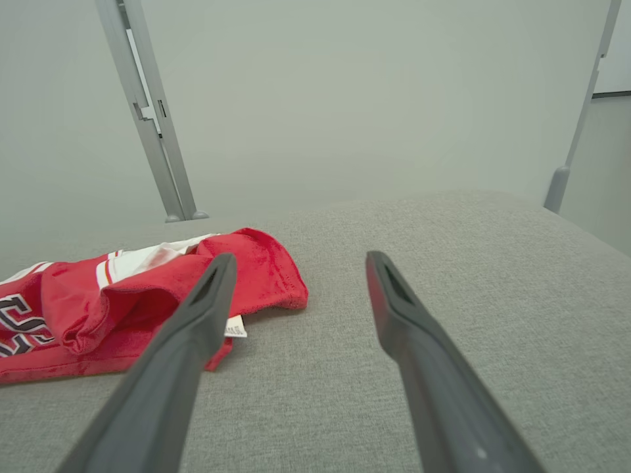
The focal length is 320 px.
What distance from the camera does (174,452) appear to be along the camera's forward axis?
0.196 ft

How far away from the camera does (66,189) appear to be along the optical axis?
708 millimetres

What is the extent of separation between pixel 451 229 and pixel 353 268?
0.466ft

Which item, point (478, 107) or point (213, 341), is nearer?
point (213, 341)

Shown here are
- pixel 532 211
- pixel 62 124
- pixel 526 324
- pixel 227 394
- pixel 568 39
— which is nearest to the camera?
pixel 227 394

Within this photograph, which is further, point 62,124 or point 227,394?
point 62,124

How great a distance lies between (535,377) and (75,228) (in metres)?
0.92

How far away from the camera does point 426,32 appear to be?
66.6 cm

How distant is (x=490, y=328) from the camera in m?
0.26

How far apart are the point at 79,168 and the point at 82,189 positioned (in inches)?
2.06

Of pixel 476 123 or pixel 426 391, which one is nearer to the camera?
pixel 426 391

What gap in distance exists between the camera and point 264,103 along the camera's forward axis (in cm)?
68.5

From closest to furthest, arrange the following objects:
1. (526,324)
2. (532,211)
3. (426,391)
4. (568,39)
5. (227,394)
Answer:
(426,391), (227,394), (526,324), (532,211), (568,39)

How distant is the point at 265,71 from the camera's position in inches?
25.78

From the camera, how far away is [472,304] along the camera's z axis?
277 mm

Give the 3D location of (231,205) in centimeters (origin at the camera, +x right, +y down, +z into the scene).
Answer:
(-20.8, -7.5, 78.8)

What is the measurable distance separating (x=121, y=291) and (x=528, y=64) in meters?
0.89

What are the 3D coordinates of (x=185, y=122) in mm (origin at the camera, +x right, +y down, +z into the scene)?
(-280, -246, 679)

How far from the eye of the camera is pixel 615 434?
18.9 cm

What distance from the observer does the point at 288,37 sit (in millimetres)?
631

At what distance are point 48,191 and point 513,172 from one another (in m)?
1.14

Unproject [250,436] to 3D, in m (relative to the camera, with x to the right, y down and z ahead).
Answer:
(-0.039, 0.120, 0.191)

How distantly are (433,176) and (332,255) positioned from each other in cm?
58.4
